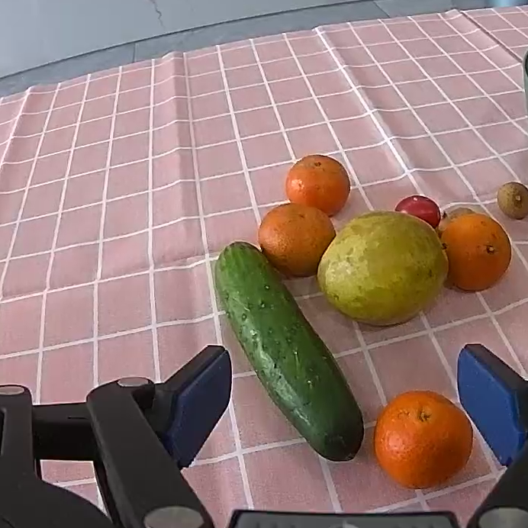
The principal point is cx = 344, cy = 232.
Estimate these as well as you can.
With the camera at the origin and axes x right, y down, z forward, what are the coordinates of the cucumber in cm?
(-2.7, 6.0, 26.6)
